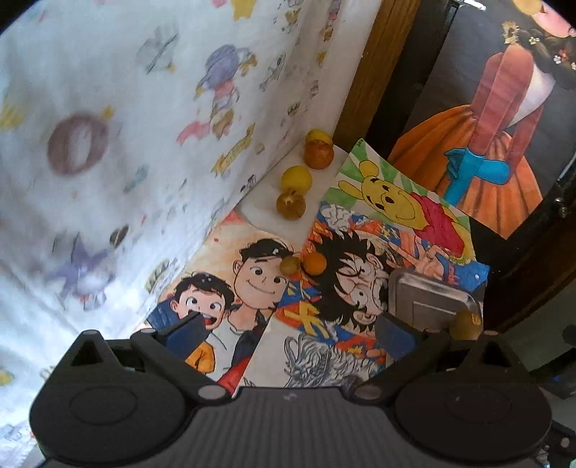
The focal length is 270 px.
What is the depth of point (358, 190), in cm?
55.1
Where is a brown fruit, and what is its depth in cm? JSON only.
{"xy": [291, 205], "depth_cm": 41.8}
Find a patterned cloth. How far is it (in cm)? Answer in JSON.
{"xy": [144, 108], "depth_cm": 12.0}
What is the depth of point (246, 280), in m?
0.351
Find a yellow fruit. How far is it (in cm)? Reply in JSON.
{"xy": [296, 178], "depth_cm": 44.8}
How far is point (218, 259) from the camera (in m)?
0.355
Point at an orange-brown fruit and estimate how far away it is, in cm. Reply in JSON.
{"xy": [319, 155], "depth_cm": 53.0}
